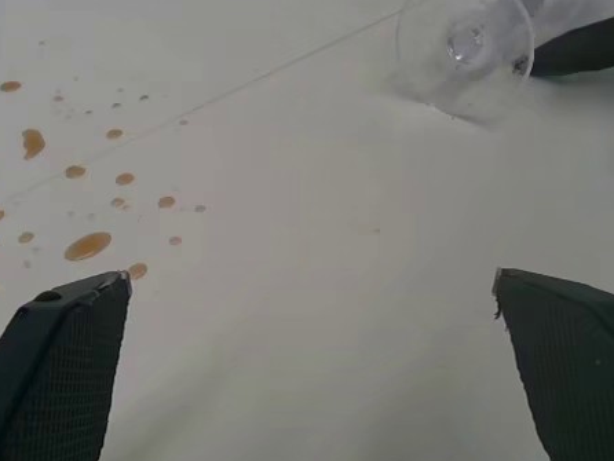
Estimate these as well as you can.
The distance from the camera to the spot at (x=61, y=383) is 7.0 centimetres.
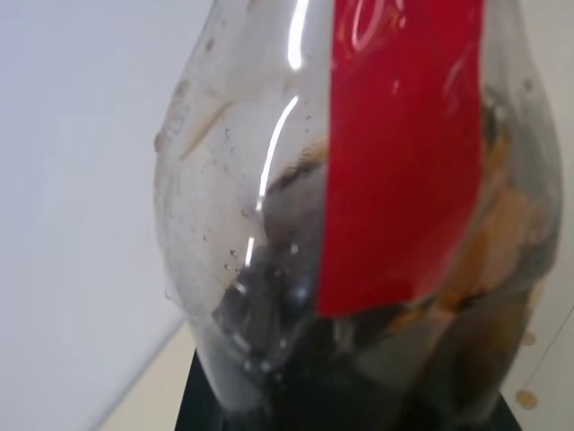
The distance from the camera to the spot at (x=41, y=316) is 42.7 centimetres.
